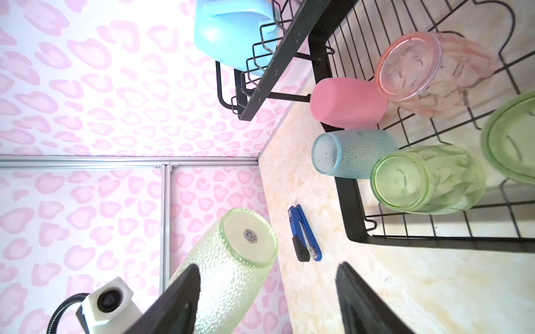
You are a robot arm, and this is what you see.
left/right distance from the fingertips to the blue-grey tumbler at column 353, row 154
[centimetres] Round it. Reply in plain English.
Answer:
Roughly 12 centimeters to the right for the blue-grey tumbler at column 353, row 154.
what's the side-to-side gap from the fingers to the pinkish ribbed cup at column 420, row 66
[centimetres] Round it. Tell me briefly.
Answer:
Roughly 15 centimeters to the right.
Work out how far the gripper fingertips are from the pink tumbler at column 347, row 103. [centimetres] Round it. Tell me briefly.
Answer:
My estimate: 25 centimeters.
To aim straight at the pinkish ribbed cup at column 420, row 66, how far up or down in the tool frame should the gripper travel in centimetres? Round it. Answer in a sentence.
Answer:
It's 9 centimeters up.
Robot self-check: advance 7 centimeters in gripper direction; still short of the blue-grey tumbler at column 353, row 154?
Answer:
yep
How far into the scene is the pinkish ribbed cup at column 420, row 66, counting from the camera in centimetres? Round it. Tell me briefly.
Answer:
Around 18 centimeters.
